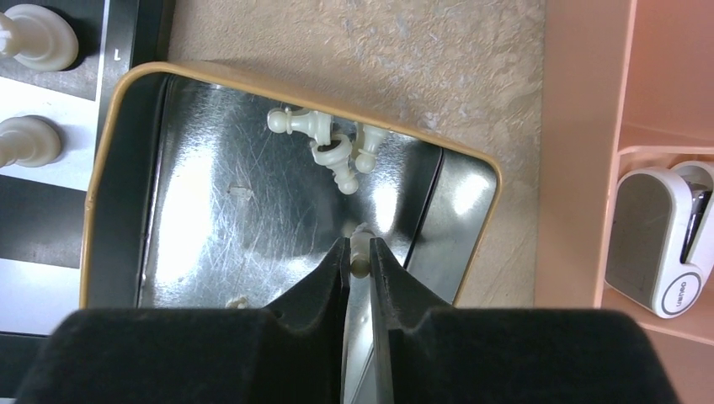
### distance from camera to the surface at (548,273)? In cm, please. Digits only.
19.2

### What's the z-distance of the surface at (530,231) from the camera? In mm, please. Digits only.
193

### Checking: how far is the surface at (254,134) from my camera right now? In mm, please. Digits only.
144

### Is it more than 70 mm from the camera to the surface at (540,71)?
yes

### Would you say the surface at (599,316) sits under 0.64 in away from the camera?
no

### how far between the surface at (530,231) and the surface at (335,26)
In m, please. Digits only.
0.139

